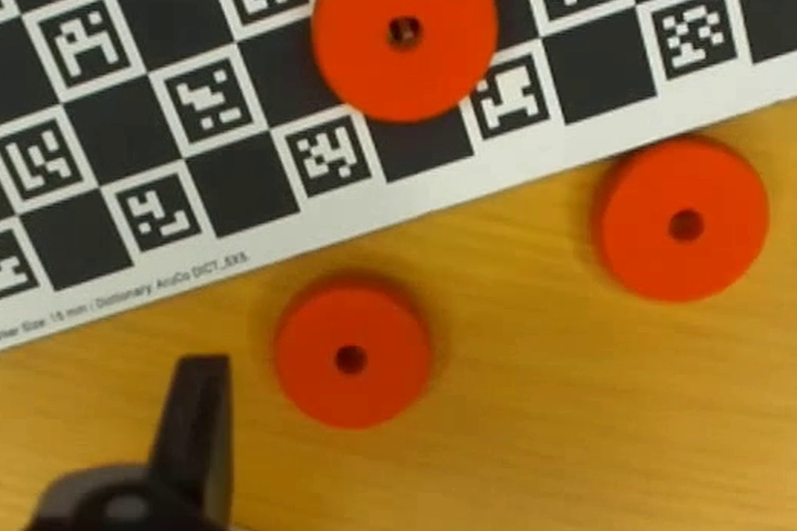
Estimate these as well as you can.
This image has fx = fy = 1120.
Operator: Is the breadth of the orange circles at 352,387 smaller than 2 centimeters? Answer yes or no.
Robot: no
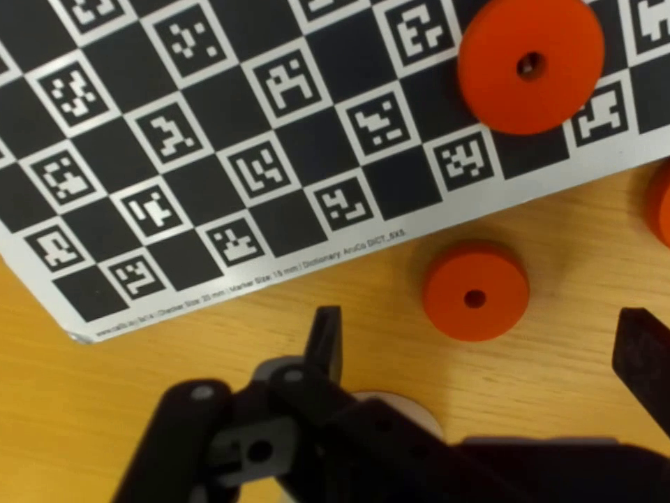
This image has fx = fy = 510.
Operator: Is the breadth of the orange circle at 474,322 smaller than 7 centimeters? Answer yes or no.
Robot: yes
